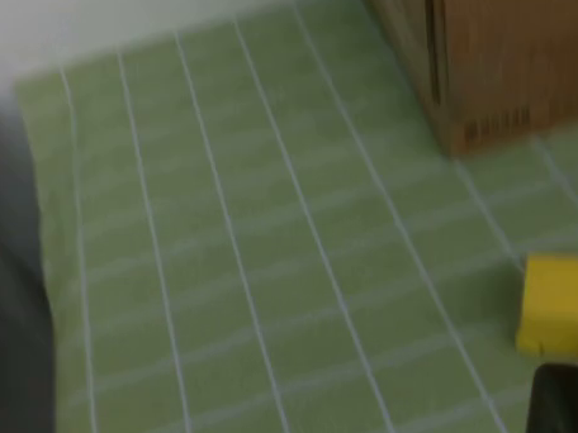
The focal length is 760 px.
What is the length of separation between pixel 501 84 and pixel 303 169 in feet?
0.47

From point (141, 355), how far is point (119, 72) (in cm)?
28.3

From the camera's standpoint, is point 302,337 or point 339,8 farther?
point 339,8

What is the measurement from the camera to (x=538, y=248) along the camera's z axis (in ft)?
1.44

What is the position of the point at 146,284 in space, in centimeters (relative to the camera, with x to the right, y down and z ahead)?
(-8.9, 4.3, 47.9)

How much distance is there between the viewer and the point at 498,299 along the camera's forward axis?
0.42 m

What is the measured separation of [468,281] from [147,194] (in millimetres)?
230

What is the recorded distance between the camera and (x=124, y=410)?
0.42 meters

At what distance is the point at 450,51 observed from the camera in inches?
16.57

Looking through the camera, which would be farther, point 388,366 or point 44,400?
point 44,400

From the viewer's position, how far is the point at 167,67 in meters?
0.63

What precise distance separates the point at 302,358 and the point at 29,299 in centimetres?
45.8

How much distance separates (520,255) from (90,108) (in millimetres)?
356

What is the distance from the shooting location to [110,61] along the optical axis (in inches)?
25.59

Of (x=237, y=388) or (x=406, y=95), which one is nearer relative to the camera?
(x=237, y=388)

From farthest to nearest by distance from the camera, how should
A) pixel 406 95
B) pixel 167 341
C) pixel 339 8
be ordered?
pixel 339 8, pixel 406 95, pixel 167 341

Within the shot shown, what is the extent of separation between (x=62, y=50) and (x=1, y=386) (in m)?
0.52

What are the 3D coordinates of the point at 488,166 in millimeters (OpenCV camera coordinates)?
(127, -32, 488)

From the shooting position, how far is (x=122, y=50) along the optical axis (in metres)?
0.66

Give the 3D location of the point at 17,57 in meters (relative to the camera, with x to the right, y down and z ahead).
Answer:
(-0.228, -0.134, 0.648)

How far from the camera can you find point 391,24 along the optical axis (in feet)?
1.81

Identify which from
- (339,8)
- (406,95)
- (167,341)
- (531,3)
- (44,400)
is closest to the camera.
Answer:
(531,3)

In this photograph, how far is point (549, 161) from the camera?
48.0 centimetres
